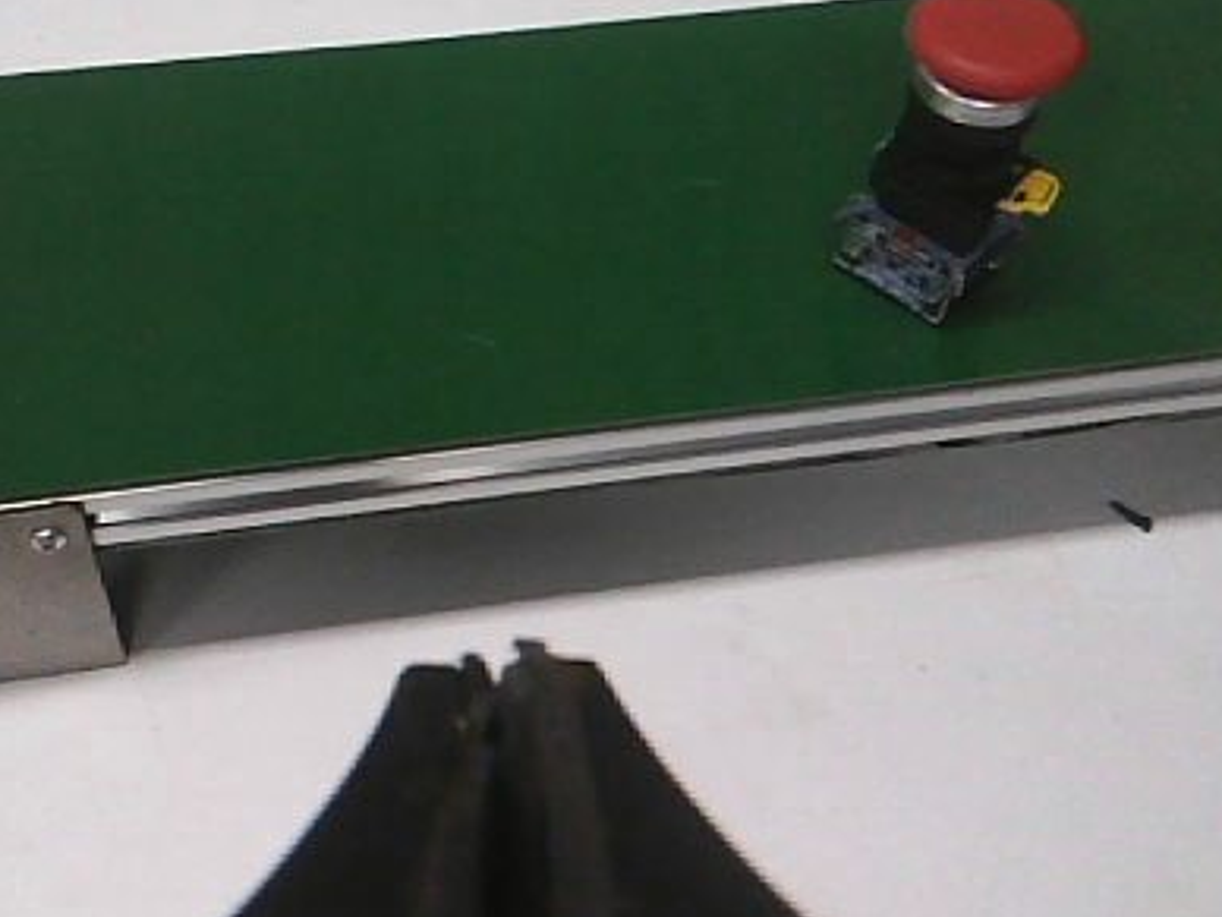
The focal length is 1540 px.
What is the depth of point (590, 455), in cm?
36.5
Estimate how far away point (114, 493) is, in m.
0.349
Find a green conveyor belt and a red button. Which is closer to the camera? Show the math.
Green conveyor belt: pixel (86, 282), depth ≈ 38.8 cm
Red button: pixel (993, 39), depth ≈ 34.3 cm
Depths: 34.3 < 38.8
Closer: red button
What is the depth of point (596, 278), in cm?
39.2
